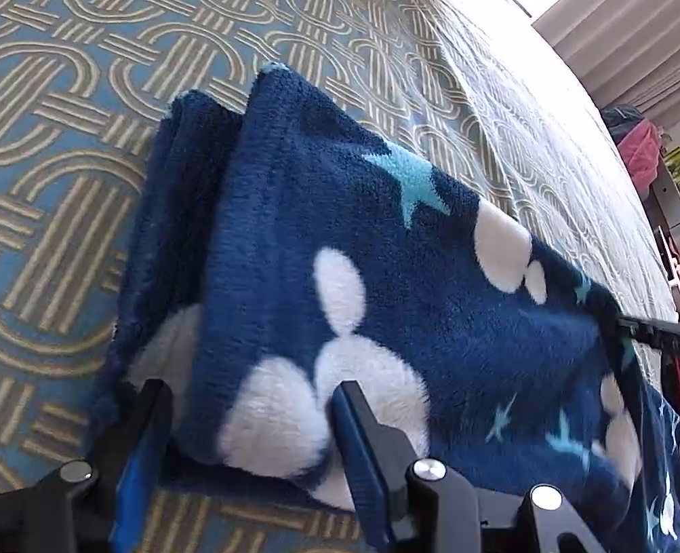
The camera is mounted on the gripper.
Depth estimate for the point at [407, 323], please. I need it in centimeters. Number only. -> 15.1
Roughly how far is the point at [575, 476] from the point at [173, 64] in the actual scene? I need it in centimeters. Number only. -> 32.4
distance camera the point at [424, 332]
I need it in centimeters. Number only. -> 15.5
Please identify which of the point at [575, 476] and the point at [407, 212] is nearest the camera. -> point at [407, 212]
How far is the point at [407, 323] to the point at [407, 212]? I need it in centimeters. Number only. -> 4.5
